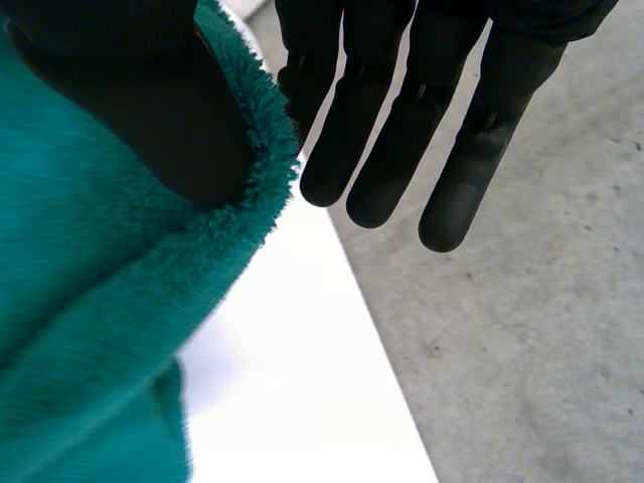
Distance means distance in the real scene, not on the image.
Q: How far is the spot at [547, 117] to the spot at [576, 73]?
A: Straight line: 6.6 cm.
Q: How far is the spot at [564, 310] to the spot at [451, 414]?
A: Straight line: 21.4 cm.
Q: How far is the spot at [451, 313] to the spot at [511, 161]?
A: Straight line: 23.8 cm.
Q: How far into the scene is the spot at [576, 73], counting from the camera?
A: Maybe 54.0 cm.
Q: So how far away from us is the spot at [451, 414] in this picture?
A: Its depth is about 57.3 cm.
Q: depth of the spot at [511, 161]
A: That's 57.1 cm.
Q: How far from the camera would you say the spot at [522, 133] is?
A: That's 56.8 cm.
